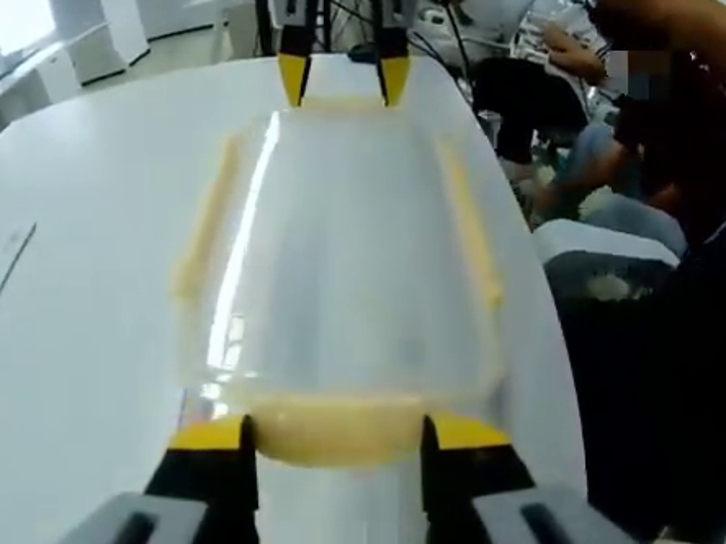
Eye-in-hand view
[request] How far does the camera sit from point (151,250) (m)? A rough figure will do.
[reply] The depth is 0.26 m.
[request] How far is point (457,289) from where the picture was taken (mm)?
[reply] Point (457,289) sits about 200 mm away.
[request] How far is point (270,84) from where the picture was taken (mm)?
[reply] It's roughly 458 mm from the lens.
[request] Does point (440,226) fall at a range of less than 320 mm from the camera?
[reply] yes
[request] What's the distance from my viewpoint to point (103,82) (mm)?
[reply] Looks like 2327 mm.
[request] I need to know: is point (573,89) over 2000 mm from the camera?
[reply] no
